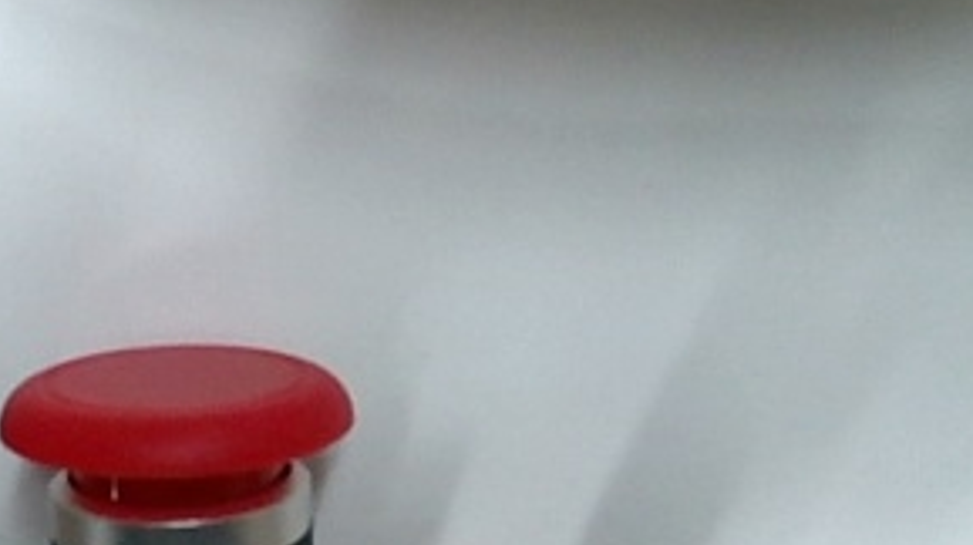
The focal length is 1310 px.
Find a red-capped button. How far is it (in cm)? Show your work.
Position in the image: (196, 425)
Edges: (1, 414), (344, 431)
Size in pixels = √((344 - 1)² + (431 - 414)²) = 343 px
True size ≈ 3.8 cm
Distance = focal length · true size / size in pixels = 1310 · 3.8 / 343 = 14.5 cm
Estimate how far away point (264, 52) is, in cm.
16.0
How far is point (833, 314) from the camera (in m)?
0.17
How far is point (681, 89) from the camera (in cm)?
16.4
